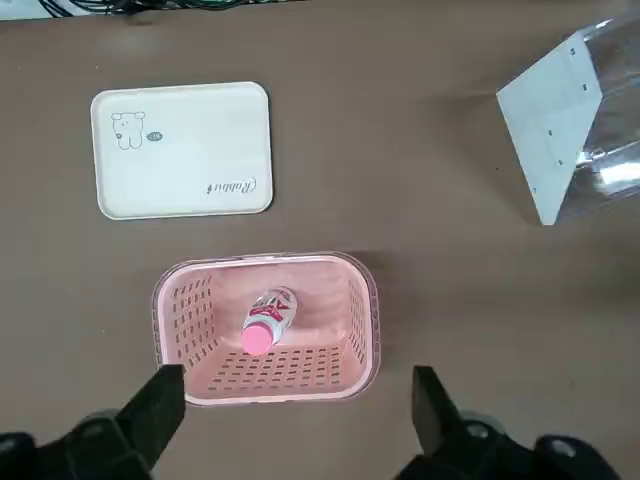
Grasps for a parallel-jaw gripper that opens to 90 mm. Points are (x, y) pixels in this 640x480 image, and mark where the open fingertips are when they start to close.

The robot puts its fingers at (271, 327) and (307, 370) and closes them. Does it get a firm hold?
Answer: No

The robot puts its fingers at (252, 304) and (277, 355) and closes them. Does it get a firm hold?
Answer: Yes

